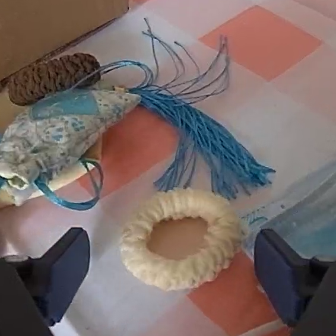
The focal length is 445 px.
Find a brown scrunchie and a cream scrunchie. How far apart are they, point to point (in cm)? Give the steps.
Brown scrunchie: pixel (54, 79), depth ≈ 20.0 cm
Cream scrunchie: pixel (183, 239), depth ≈ 16.7 cm
Difference in the image plane ≈ 8.8 cm
Depth difference = 20.0 − 16.7 = 3.3 cm
Total distance = √(difference in the image plane² + depth difference²) = √(8.8² + 3.3²) = 9.4 cm
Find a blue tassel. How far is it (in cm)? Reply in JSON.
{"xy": [208, 144], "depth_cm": 20.5}
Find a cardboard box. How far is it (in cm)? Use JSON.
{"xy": [36, 13], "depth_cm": 22.8}
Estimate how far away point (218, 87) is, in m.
0.234
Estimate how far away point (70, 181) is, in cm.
19.1
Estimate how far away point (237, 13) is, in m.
0.281
